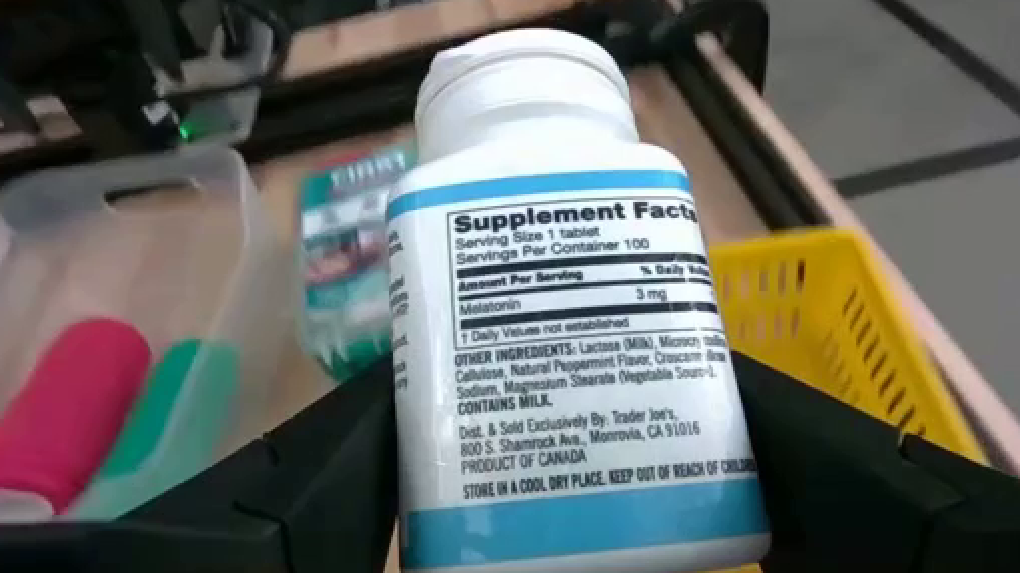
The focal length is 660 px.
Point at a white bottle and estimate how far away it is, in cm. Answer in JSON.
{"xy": [582, 465], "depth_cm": 8.0}
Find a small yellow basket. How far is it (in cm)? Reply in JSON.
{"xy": [812, 315], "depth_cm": 26.1}
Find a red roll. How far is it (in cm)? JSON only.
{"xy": [39, 455], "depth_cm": 23.9}
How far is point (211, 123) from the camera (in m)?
0.448
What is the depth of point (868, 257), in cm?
23.1
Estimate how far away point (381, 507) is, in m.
0.086
